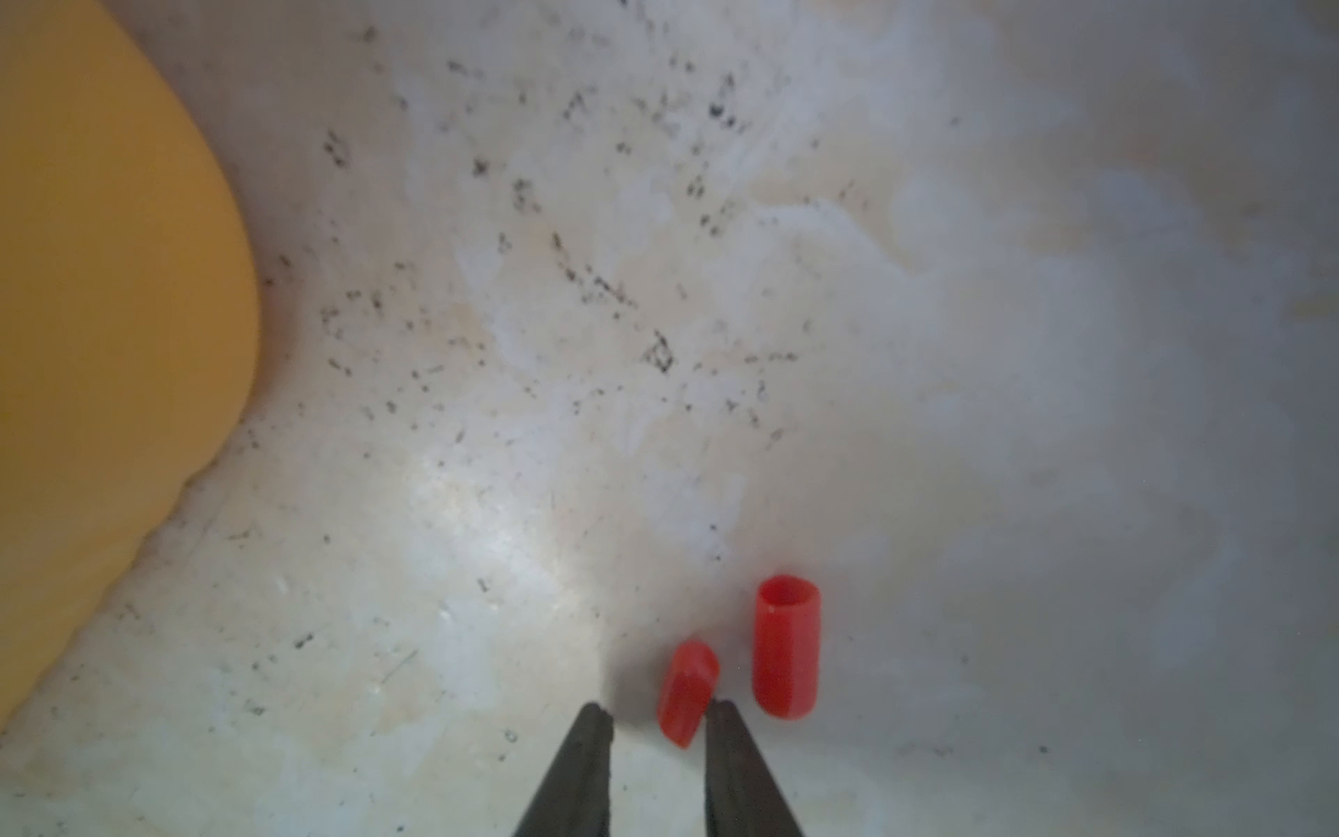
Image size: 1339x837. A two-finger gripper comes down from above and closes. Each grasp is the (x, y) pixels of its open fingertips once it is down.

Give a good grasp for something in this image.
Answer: [[781, 757], [782, 506]]

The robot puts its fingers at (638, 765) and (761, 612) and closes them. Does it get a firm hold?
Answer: No

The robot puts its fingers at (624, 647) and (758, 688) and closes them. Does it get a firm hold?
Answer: No

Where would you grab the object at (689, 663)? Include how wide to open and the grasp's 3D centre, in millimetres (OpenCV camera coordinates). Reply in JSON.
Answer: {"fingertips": [[656, 550], [693, 811]], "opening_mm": 60, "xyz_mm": [3, 49, 97]}

